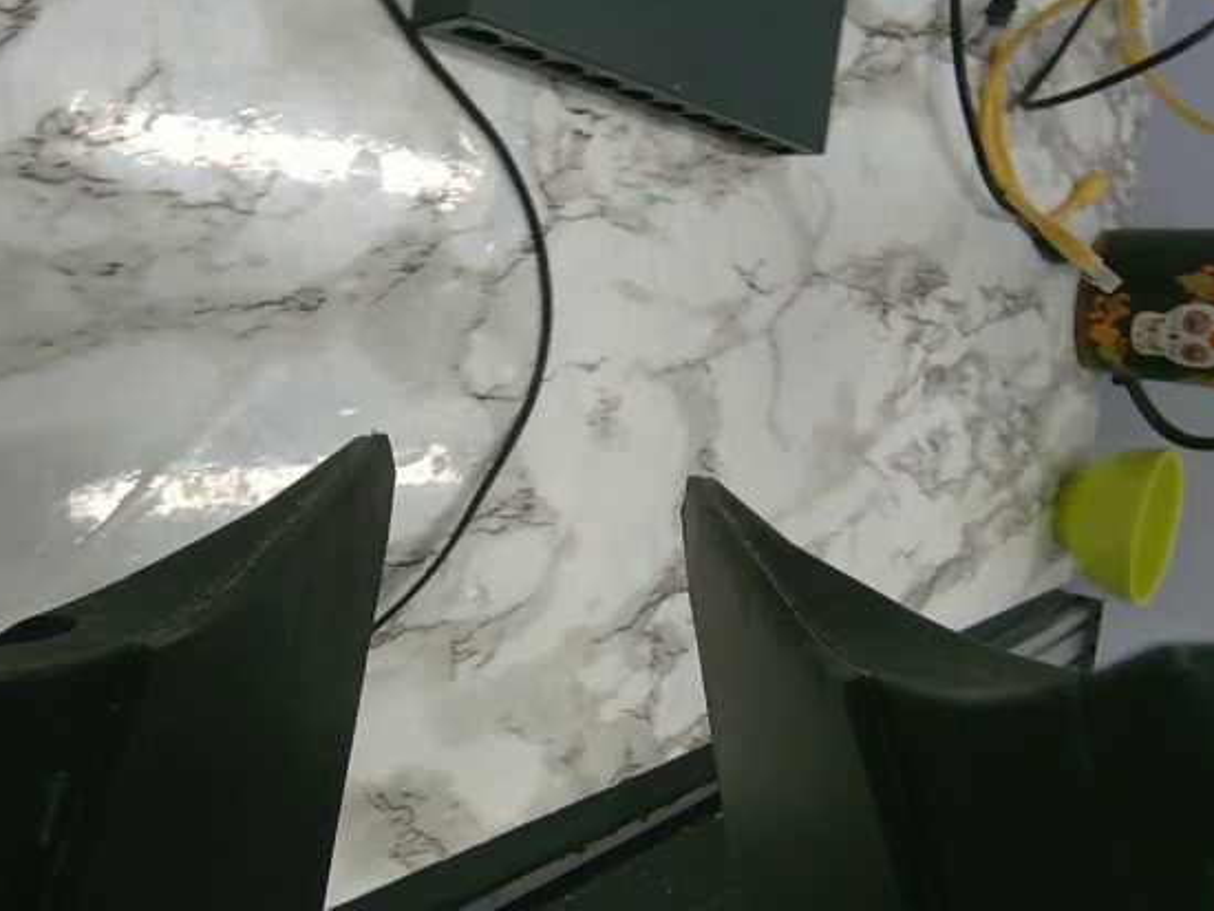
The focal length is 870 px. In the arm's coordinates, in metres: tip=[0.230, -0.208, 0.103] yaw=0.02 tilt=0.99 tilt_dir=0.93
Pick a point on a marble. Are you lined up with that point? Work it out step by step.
Marble: pixel (190, 239)
Spot straight below the gripper: (297, 427)
Offset right in the image ≈ -0.024 m
Offset up in the image ≈ 0.046 m
Image right, in the arm's axes = (cos(yaw), sin(yaw)) = (cos(0.02), sin(0.02)) = (1.000, 0.020)
Image up, in the arm's axes = (-sin(yaw), cos(yaw)) = (-0.020, 1.000)
Move = offset right × image right + offset up × image up = -0.024 × (1.000, 0.020) + 0.046 × (-0.020, 1.000) = (-0.025, 0.046) m
New position = tip + move = (0.230, -0.208) + (-0.025, 0.046) = (0.205, -0.162) m
Length of the move = √((-0.025)² + 0.046²) = 0.052 m
Lined up (within 0.02 m)? 0.052 ≥ 0.02, so no
